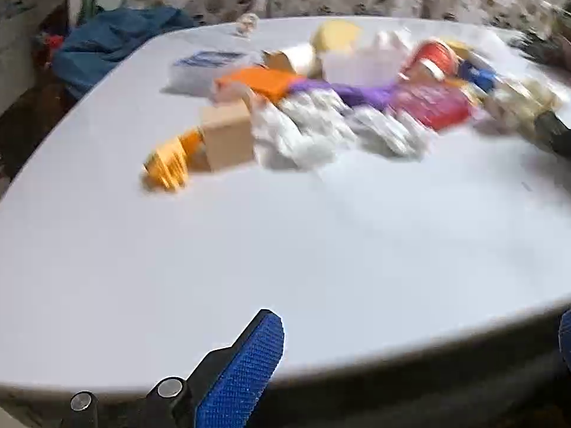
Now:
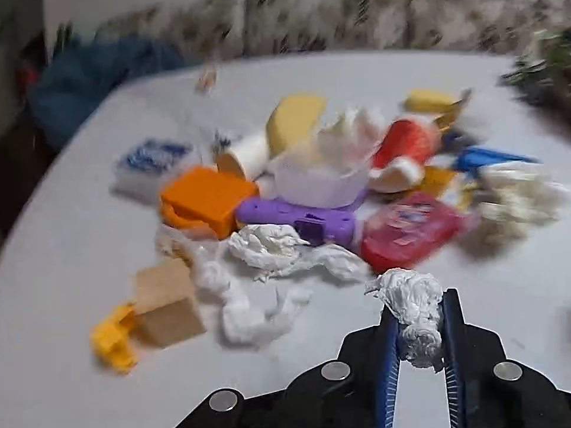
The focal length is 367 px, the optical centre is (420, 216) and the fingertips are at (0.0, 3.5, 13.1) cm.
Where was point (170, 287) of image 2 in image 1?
[236, 113]
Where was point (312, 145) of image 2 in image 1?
[351, 50]
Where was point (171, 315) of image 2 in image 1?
[234, 133]
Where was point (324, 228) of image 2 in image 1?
[363, 97]
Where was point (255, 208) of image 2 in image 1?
[304, 85]
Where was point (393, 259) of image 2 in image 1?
[420, 120]
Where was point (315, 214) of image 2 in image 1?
[355, 89]
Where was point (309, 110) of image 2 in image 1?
[348, 32]
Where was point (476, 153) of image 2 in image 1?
[488, 73]
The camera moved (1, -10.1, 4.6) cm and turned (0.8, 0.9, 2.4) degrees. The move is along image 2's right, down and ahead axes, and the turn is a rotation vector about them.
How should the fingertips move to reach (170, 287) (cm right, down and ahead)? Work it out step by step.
Match in image 1: (236, 113)
Lens distortion: too large to triangulate
Estimated depth ≈ 16.0 cm
Right of the camera ≈ -13.3 cm
Down from the camera ≈ 3.8 cm
From the fingertips = (right, down, depth) − fingertips = (-13.3, 3.8, 16.0) − (0.0, 3.5, 13.1) = (-13.3, 0.3, 2.9) cm
Between the fingers? no
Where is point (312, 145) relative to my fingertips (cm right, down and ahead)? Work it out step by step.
Match in image 1: (351, 50)
Lens distortion: too large to triangulate
Estimated depth ≈ 29.8 cm
Right of the camera ≈ -9.2 cm
Down from the camera ≈ -6.0 cm
From the fingertips = (right, down, depth) − fingertips = (-9.2, -6.0, 29.8) − (0.0, 3.5, 13.1) = (-9.2, -9.5, 16.7) cm
Between the fingers? no
